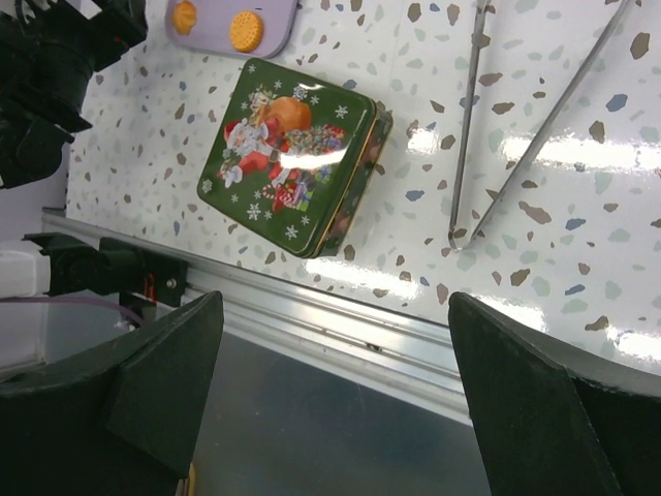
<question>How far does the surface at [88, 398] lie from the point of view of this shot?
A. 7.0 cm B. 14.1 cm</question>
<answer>A</answer>
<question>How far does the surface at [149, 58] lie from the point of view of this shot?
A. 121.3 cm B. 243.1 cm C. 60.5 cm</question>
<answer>C</answer>
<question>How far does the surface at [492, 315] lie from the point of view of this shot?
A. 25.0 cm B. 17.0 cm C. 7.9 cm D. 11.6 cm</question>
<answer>D</answer>
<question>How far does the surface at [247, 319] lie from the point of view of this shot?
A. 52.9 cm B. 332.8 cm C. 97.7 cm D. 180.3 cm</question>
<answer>A</answer>
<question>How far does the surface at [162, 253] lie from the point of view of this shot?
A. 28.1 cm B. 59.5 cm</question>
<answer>B</answer>
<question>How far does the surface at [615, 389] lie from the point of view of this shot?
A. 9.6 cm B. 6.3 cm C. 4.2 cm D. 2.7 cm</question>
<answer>B</answer>
